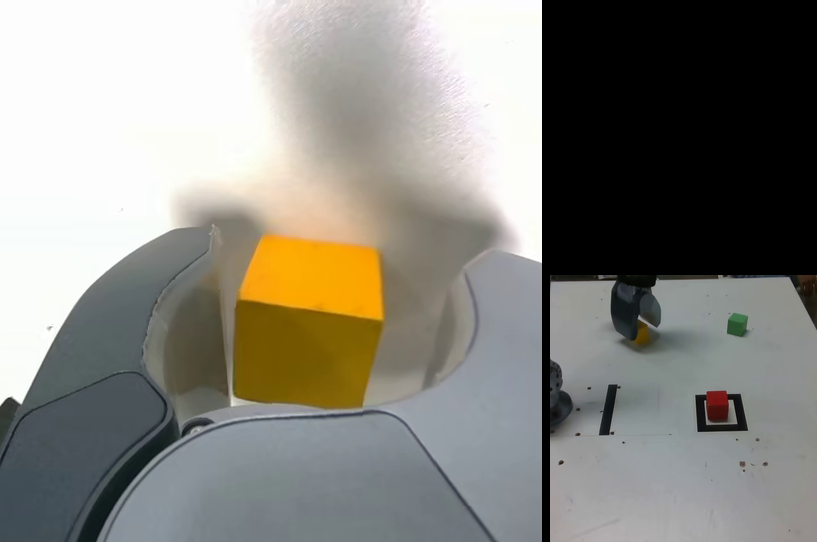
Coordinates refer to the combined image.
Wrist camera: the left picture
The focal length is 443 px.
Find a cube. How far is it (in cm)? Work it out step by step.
Location: (311, 318)
Endpoints: (235, 315), (381, 330)
Apparent span = √((381 − 235)² + (330 − 315)²) = 147 px
Physical span ≈ 3.9 cm
Depth = focal length × physical span / apparent span = 443 × 3.9 / 147 = 11.8 cm
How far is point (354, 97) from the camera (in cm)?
12.5
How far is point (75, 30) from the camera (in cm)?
13.7
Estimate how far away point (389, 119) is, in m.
0.125
